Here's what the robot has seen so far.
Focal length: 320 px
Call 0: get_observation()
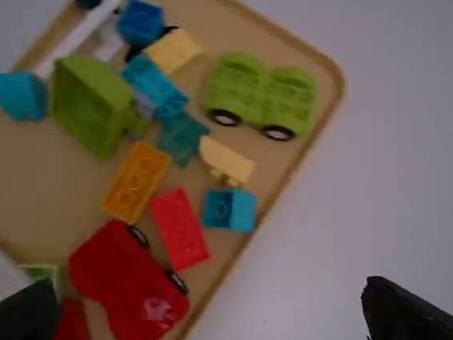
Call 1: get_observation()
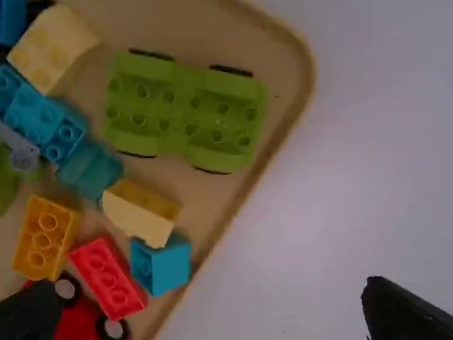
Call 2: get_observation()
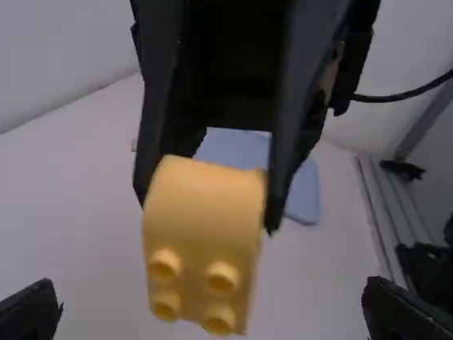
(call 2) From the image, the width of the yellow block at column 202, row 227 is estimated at 3.0 centimeters.
